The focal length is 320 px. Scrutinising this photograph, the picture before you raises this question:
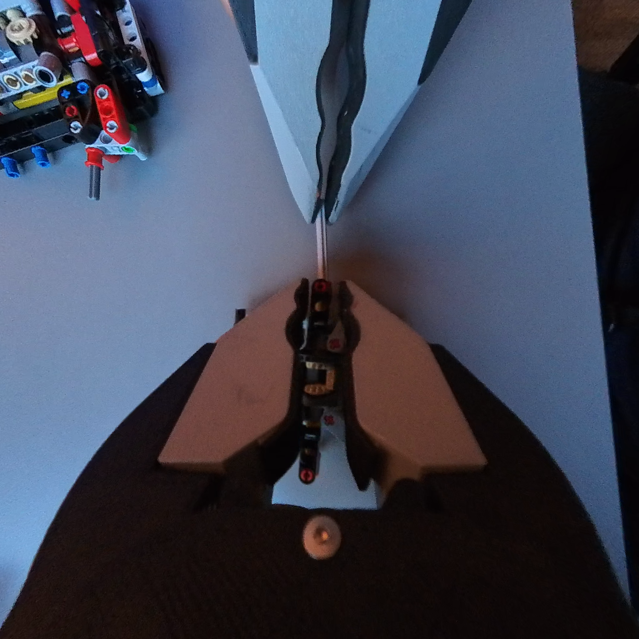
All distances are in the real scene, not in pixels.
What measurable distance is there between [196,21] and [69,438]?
8.88 inches

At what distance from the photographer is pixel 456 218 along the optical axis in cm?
16.8

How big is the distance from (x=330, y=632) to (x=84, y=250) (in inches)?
7.46

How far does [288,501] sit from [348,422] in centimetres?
11.4

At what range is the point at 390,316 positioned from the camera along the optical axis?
0.11 metres

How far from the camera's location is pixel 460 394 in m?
0.08

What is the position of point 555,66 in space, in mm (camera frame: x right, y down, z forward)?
(129, -138, 169)

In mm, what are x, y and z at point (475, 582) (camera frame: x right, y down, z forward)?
(22, 37, 46)

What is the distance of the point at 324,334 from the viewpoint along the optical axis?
144 mm

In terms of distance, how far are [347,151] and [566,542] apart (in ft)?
0.43

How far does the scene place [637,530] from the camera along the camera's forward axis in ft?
0.89

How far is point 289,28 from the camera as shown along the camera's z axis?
10.0 centimetres

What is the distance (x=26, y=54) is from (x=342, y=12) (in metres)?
0.15

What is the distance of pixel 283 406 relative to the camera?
7.6cm

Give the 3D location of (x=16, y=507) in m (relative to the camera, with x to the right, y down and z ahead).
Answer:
(-0.147, 0.091, 0.162)

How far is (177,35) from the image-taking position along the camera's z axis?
0.17 m

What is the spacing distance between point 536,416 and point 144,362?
0.664 feet

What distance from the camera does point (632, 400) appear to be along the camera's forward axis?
21.9 centimetres
